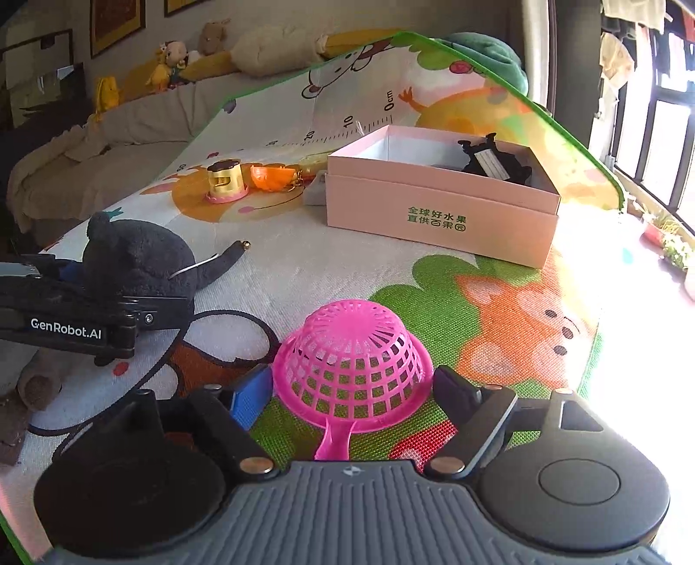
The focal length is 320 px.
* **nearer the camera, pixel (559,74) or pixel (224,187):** pixel (224,187)
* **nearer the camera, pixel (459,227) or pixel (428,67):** pixel (459,227)
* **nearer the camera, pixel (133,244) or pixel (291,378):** pixel (291,378)
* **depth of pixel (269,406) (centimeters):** 15.0
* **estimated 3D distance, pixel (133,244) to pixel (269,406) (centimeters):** 11.8
